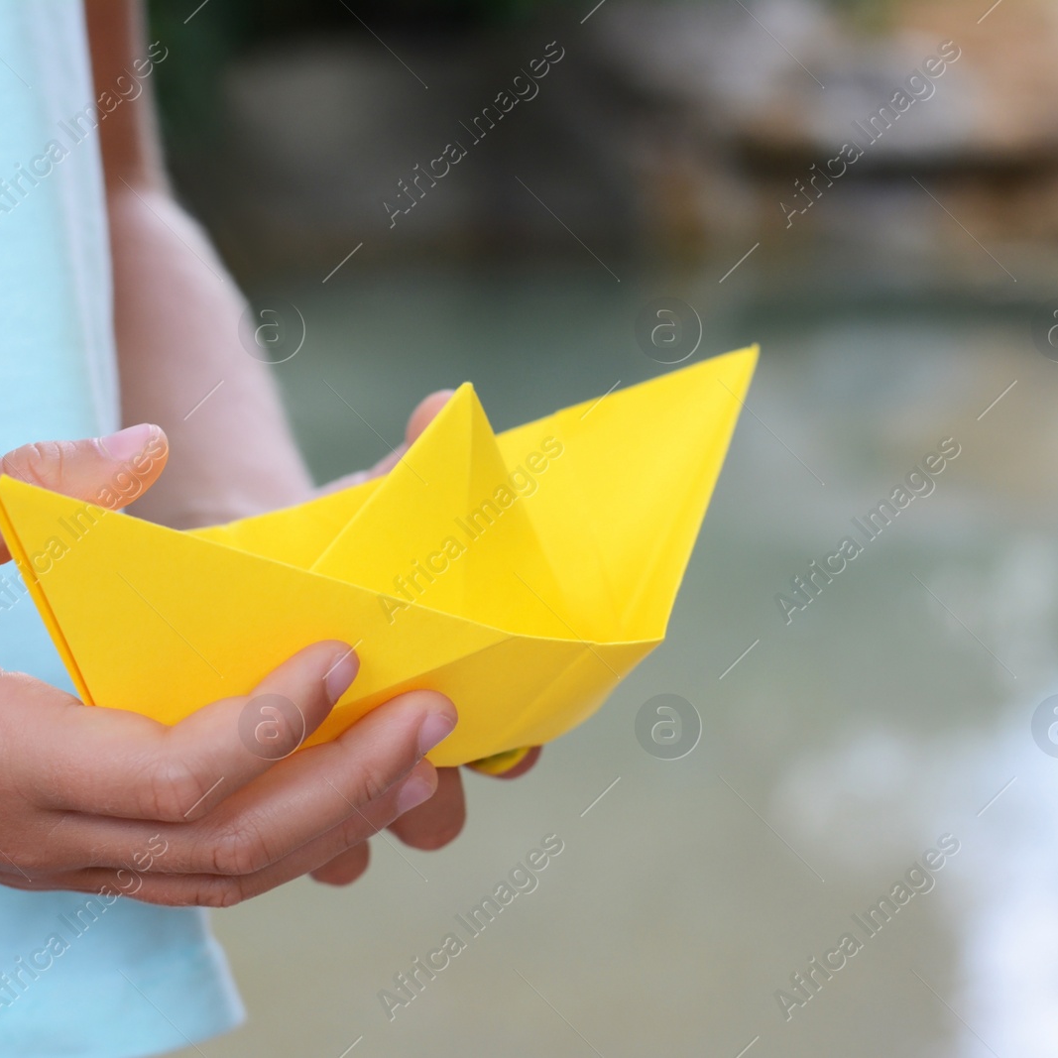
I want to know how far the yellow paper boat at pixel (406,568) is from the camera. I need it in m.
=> Approximately 0.357 m.
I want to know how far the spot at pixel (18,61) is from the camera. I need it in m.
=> Approximately 0.381 m.
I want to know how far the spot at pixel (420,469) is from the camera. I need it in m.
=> Approximately 0.347 m.
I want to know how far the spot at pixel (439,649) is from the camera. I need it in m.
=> Approximately 0.326 m.
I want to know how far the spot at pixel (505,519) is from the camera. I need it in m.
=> Approximately 0.358 m.
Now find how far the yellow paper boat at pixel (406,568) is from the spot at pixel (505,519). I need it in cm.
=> That's roughly 2.1 cm.
